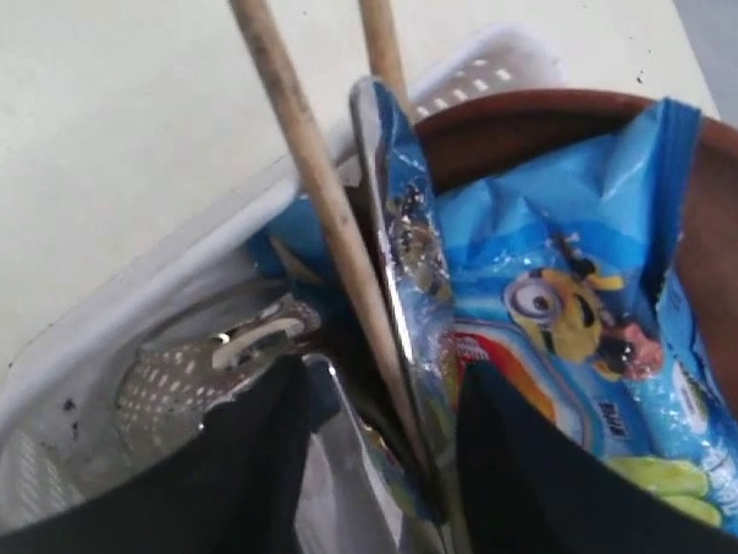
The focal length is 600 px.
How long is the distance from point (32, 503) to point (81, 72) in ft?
0.38

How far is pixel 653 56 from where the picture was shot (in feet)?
1.09

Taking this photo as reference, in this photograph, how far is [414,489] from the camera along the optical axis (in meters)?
0.15

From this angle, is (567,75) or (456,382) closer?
(456,382)

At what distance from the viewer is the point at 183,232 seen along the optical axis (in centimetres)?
18.3

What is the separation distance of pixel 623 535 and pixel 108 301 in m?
0.15

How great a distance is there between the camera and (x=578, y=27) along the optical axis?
0.974 feet

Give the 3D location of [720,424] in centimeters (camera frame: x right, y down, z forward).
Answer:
(8.1, 3.4, 14.3)

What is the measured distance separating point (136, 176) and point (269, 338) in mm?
71

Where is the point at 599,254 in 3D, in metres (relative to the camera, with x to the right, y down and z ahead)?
(0.046, -0.004, 0.121)

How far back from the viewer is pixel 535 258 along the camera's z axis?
132 mm

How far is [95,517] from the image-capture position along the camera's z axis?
0.205ft

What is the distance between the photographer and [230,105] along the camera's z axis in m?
0.19

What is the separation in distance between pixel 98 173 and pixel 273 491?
121 millimetres

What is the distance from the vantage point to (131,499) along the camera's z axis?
67 mm

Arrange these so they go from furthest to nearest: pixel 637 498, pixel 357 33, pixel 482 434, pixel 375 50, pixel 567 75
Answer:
pixel 567 75, pixel 357 33, pixel 375 50, pixel 482 434, pixel 637 498

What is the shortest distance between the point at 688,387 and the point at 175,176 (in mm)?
148

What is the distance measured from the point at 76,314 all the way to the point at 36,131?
51 mm

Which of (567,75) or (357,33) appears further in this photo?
(567,75)

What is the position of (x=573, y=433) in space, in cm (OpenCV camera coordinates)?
(5.0, 3.8, 14.9)

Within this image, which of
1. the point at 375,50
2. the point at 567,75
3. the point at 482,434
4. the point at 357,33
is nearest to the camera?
the point at 482,434

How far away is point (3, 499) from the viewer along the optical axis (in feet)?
0.51

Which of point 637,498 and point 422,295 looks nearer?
point 637,498
